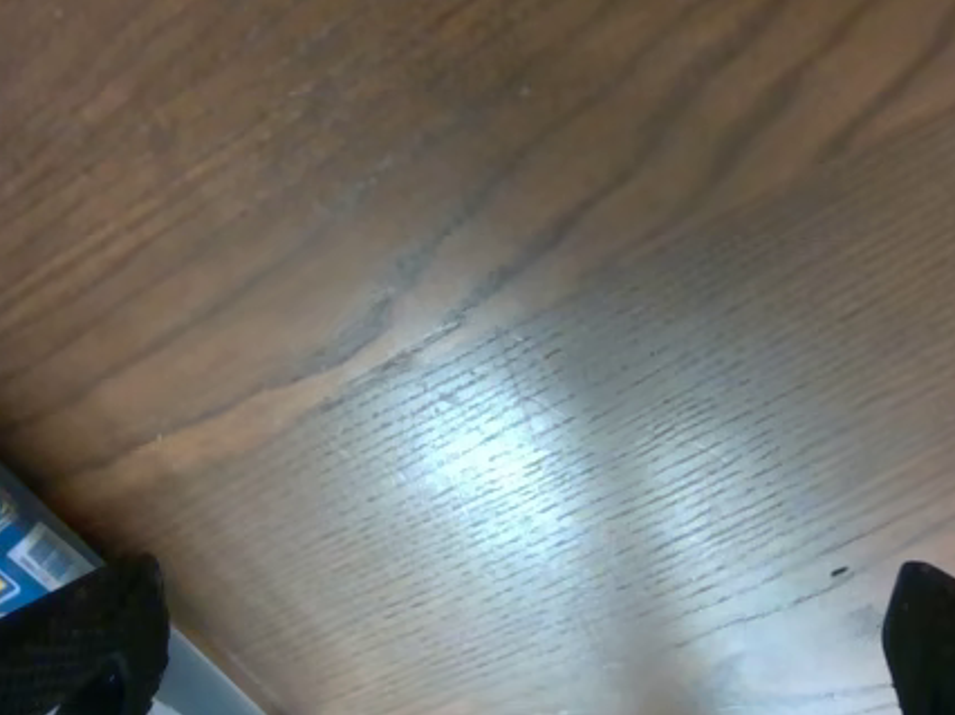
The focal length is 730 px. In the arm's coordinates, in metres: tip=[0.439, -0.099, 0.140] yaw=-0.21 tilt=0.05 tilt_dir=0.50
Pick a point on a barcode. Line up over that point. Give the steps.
Barcode: pixel (41, 554)
Where the gripper would land: (511, 276)
Error right in the image ≈ -0.171 m
Error up in the image ≈ -0.101 m
Image right, in the arm's axes = (cos(yaw), sin(yaw)) = (cos(-0.21), sin(-0.21)) = (0.978, -0.208)
Image up, in the arm's axes = (-sin(yaw), cos(yaw)) = (0.208, 0.978)
Move = error right × image right + error up × image up = -0.171 × (0.978, -0.208) + (-0.101) × (0.208, 0.978) = (-0.188, -0.063) m
Goal = tip + move = (0.439, -0.099) + (-0.188, -0.063) = (0.251, -0.162) m
Distance to move = √((-0.188)² + (-0.063)²) = 0.198 m
Lined up before moving (within 0.02 m)? 0.198 ≥ 0.02, so no
